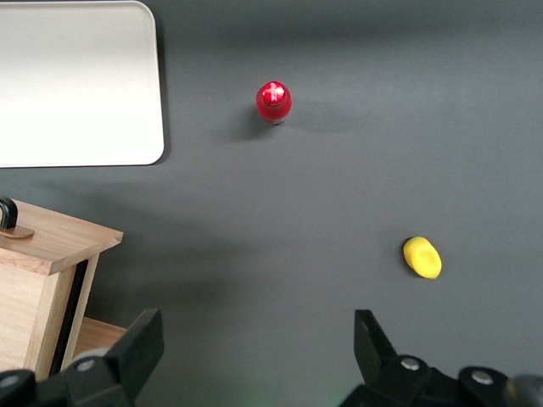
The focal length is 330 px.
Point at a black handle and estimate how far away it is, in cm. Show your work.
Position in the image: (8, 207)
Edge pixels: (8, 198), (8, 228)
Apparent span = 228 - 198 = 30 px
Physical span ≈ 3.1 cm
Distance from the camera = focal length · physical span / apparent span = 330 · 3.1 / 30 = 34.1 cm
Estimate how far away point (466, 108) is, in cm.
59.4
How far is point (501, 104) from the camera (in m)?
0.59
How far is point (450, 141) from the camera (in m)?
0.60
